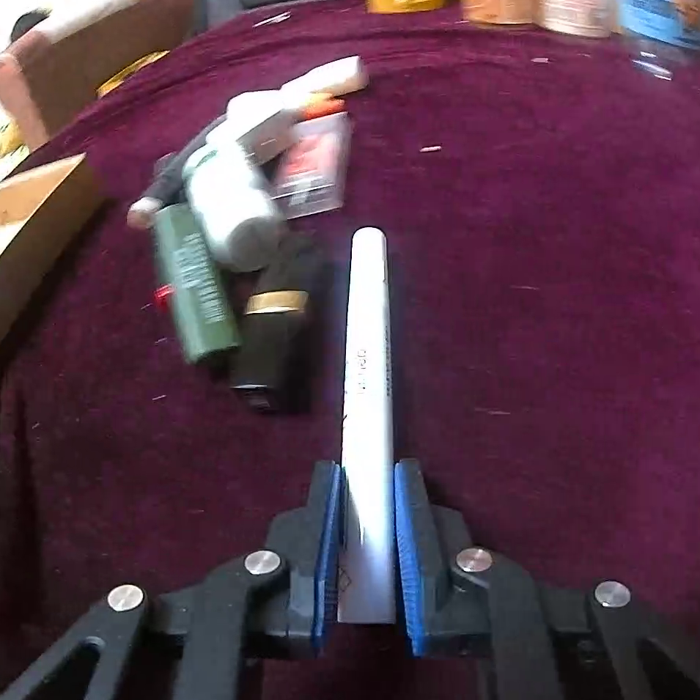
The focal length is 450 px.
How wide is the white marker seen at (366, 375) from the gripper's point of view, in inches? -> ~0.6 inches
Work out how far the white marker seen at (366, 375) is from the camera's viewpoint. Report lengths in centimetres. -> ~13.7 centimetres
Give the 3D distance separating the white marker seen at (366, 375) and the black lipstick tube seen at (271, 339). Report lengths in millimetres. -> ~36 millimetres
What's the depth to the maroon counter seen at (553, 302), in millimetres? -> ~158 millimetres
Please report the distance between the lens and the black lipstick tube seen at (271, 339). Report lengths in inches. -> ~5.8 inches
